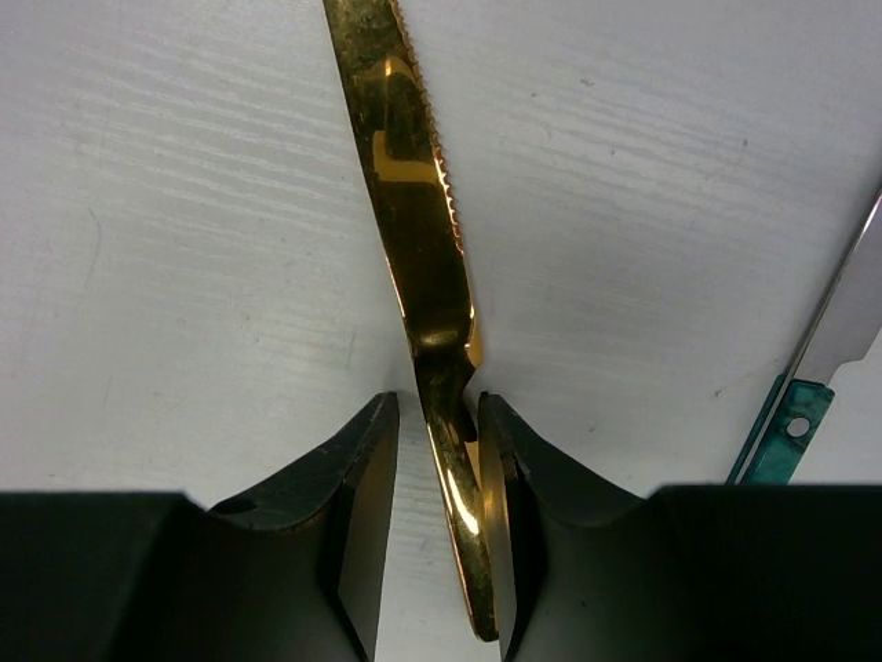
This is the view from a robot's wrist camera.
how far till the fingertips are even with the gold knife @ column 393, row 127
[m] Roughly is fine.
Approx. 0.03 m
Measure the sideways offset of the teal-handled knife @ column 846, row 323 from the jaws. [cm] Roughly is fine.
11 cm to the right
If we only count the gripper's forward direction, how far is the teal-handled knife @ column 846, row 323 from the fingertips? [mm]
Approx. 13 mm
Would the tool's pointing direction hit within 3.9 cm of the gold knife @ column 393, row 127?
No
